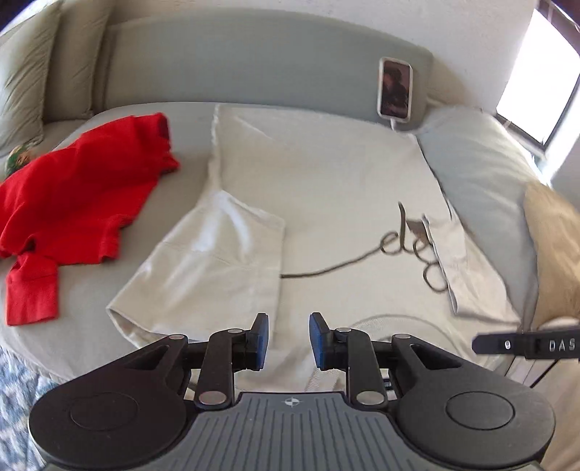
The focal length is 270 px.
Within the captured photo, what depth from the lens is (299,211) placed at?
0.998 feet

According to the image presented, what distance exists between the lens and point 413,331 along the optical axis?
0.207 m

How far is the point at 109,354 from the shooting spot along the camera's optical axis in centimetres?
16.9

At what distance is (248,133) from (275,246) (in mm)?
281

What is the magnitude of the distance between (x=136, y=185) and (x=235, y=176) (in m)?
0.134

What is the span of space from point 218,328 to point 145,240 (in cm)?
13.4

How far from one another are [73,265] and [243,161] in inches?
10.64

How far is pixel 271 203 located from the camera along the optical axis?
0.994 feet

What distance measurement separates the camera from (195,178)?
337 mm

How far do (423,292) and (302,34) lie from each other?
2.002ft

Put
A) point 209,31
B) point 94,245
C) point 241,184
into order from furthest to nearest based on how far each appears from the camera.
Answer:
point 209,31
point 241,184
point 94,245

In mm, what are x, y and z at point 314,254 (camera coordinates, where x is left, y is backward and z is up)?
(-19, -257, 0)

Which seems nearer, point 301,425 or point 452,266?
point 301,425

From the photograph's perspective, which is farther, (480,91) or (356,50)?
(480,91)

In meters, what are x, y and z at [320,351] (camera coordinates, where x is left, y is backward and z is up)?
(-0.010, -0.099, -0.037)

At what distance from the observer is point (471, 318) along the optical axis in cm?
23.0

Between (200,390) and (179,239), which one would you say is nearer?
(200,390)

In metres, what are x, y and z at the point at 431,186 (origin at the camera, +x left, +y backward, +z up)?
(-0.239, -0.415, 0.118)

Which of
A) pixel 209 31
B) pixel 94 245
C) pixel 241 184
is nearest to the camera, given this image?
pixel 94 245

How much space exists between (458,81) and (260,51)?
602 mm

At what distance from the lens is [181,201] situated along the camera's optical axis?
298 mm

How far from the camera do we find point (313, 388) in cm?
17.4

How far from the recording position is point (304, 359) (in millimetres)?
185
